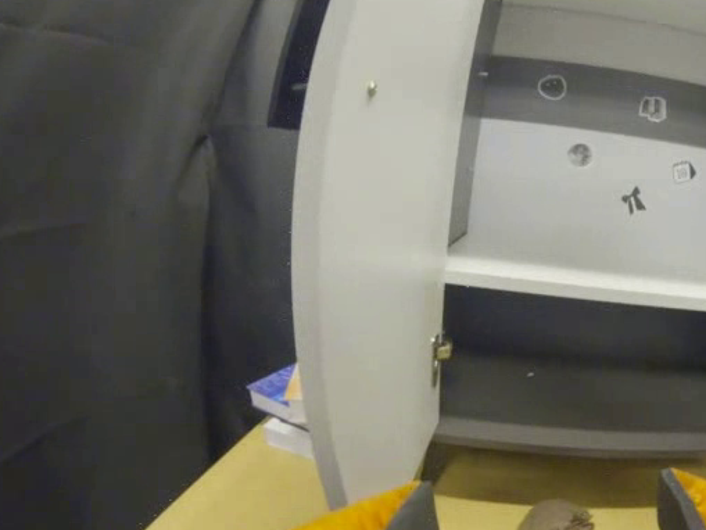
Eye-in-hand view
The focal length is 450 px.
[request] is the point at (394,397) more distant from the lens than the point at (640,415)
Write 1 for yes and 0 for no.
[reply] 0
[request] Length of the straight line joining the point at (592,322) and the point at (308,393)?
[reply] Approx. 22.4 in.
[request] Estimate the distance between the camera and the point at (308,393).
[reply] Approx. 8.9 in.
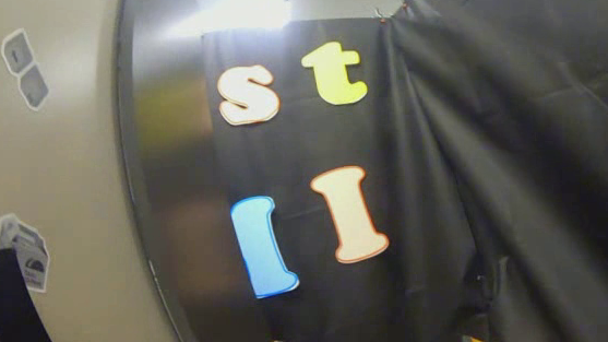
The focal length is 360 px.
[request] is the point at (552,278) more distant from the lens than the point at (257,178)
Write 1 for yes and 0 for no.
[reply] 0
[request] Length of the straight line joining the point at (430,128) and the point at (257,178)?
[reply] Approx. 23.1 in.
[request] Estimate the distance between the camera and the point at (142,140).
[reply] Approx. 12.4 in.
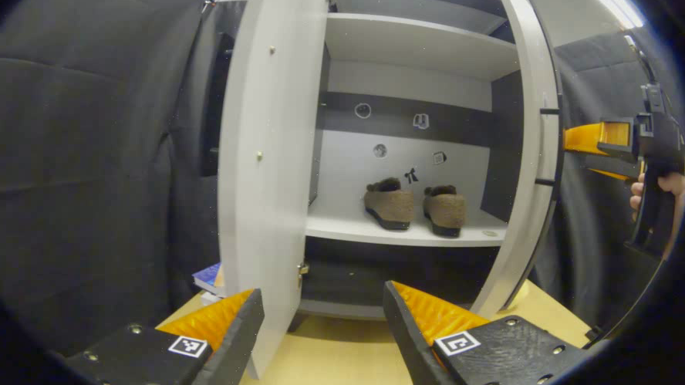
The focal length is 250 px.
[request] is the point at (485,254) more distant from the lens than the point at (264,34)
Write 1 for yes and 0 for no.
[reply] 1
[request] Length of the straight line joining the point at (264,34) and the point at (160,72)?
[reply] Approx. 39.0 in.
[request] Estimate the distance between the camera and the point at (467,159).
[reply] Approx. 26.7 in.
